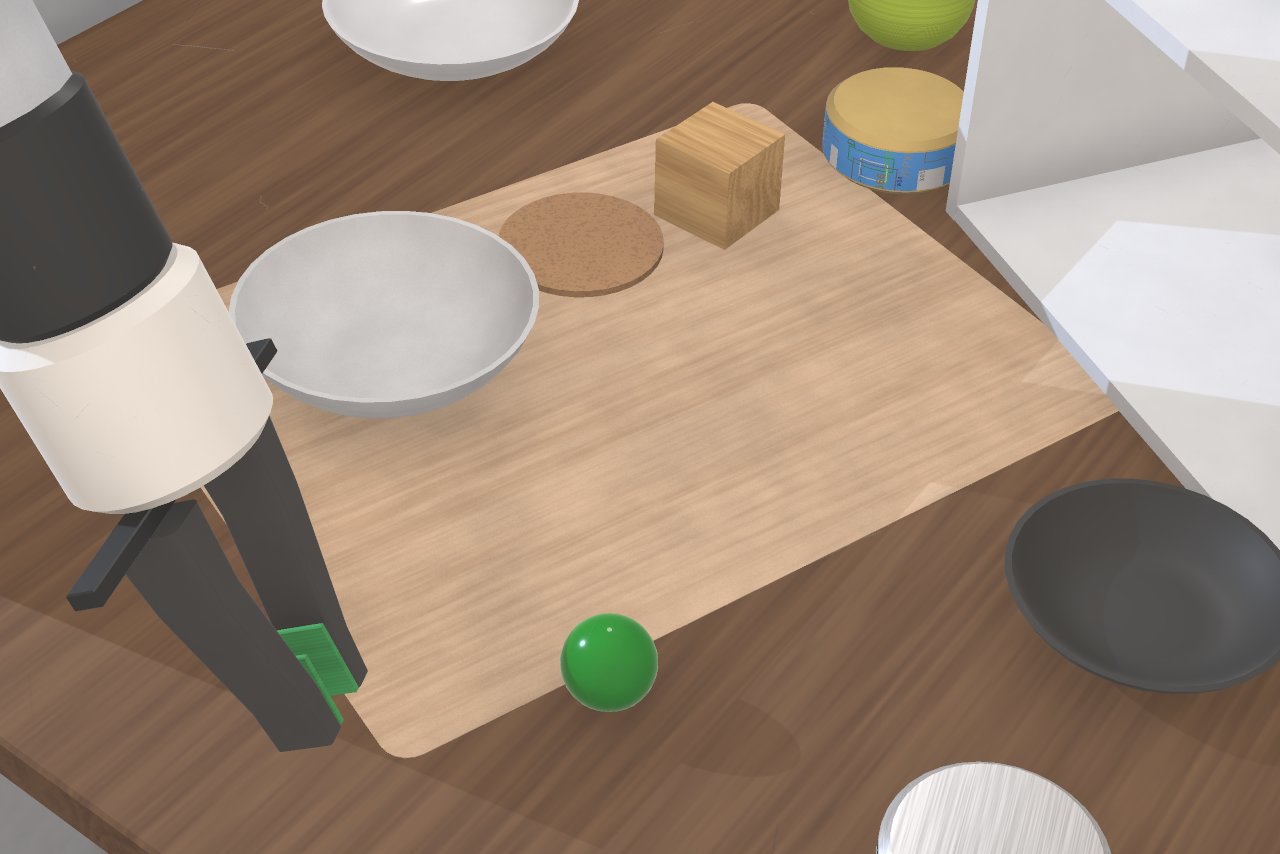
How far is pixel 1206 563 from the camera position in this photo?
2.667 feet

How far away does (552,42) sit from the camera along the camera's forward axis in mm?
1099

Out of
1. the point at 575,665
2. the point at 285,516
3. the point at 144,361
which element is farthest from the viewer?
the point at 575,665

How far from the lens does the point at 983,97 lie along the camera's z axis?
0.964m

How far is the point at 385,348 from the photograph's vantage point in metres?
0.919

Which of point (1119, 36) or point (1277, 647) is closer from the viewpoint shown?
point (1277, 647)

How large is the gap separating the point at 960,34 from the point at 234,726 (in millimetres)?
666

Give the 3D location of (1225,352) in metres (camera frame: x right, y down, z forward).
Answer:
(0.291, -0.037, 0.918)

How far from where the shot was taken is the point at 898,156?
3.316ft

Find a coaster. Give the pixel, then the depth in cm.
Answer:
[585,243], 98.6 cm

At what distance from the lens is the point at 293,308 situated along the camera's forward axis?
92.4cm

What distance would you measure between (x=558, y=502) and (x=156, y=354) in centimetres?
34.7

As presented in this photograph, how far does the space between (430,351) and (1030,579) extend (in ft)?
1.036

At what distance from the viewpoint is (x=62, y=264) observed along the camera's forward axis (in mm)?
501

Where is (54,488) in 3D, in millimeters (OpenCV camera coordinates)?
(-269, 28, 848)

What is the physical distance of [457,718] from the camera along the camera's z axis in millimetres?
751

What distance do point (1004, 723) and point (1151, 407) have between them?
209mm

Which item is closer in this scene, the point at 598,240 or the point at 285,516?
the point at 285,516
